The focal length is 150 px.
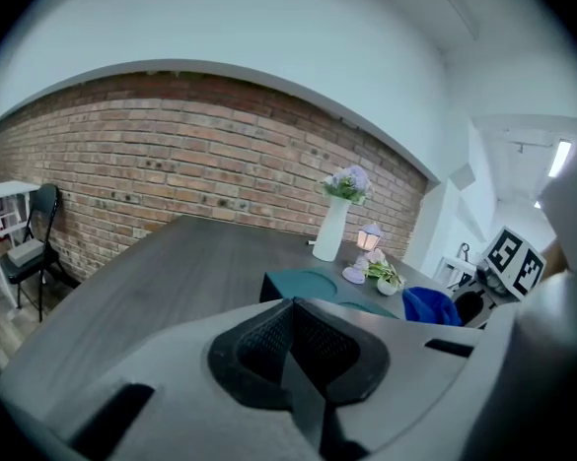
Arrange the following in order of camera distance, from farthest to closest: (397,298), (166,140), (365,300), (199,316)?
(166,140), (397,298), (365,300), (199,316)

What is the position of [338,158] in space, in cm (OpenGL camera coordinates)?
(27.6, 39.5, -74.1)

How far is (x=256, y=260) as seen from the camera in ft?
1.38

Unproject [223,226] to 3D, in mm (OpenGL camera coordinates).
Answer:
(-284, 18, -619)

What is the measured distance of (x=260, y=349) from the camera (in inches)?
2.54

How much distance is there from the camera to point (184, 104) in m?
0.47

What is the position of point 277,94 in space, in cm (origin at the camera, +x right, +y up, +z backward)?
(-5.0, 65.6, -55.8)

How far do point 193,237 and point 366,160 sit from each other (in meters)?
0.96

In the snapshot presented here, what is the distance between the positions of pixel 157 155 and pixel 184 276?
2.071 ft

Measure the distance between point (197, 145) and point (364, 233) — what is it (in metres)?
0.75

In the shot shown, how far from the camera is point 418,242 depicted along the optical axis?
105.9 cm

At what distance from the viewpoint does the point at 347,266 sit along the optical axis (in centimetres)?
53.5

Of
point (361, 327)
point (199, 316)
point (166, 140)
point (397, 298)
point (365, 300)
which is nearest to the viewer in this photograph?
point (361, 327)

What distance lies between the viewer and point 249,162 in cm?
63.3

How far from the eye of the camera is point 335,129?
2.250 feet

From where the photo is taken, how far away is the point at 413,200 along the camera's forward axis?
1009mm

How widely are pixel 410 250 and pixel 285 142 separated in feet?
4.43

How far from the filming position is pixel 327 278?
11.17 inches

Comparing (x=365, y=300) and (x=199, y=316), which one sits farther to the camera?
(x=365, y=300)

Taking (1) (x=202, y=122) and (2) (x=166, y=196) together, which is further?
(2) (x=166, y=196)

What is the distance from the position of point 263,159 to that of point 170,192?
47.0cm

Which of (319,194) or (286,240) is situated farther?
(319,194)

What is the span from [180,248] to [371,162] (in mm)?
1038
